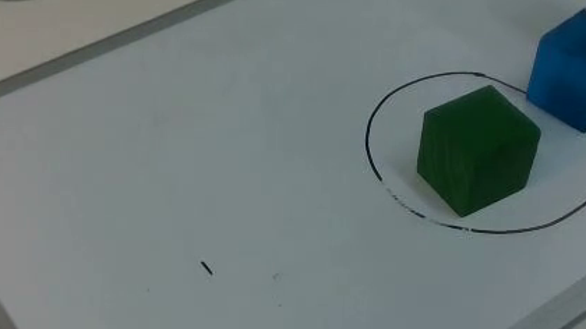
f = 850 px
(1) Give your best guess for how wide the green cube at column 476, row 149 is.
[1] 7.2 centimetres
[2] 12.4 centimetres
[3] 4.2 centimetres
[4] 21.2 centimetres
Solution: 1
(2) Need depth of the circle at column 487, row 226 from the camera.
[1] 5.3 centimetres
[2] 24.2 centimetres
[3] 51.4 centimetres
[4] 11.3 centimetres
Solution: 3
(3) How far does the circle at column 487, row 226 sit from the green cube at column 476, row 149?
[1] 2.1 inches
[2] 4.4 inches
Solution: 1
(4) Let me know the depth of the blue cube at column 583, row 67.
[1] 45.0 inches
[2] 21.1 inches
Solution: 2
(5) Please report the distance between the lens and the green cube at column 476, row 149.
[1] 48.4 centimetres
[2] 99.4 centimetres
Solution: 1
